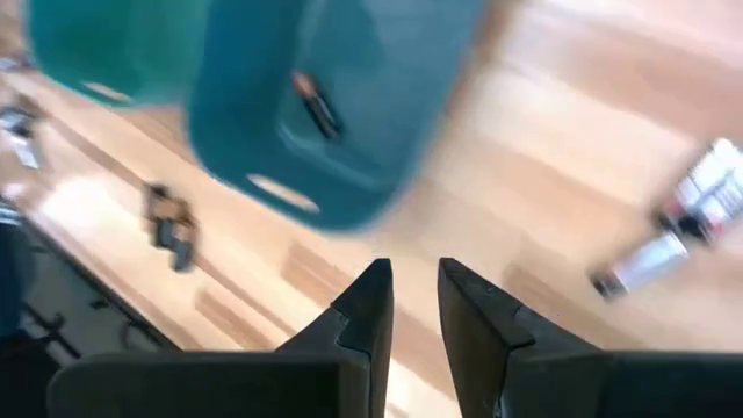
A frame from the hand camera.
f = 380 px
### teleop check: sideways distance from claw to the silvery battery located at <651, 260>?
14.4 cm to the right.

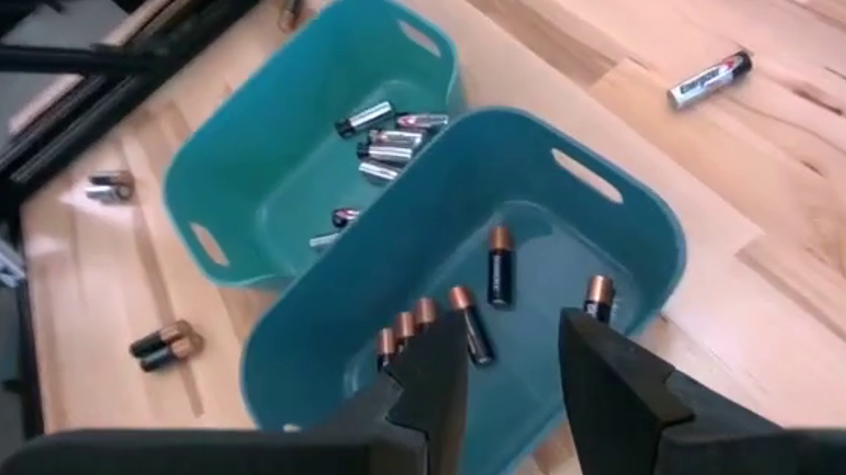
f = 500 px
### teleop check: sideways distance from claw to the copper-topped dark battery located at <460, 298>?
1.1 cm to the left.

